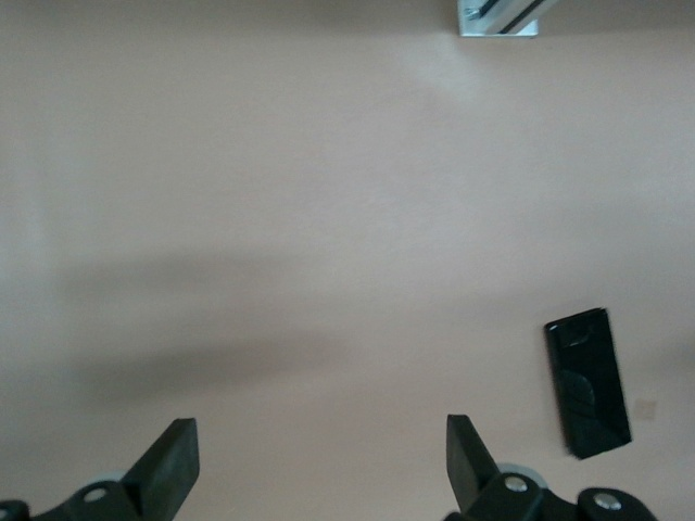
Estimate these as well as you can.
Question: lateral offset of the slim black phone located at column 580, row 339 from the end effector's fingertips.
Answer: right: 0.257 m

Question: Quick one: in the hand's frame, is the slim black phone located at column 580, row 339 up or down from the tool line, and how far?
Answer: down: 0.042 m

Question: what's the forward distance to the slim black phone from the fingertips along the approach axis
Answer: 0.283 m

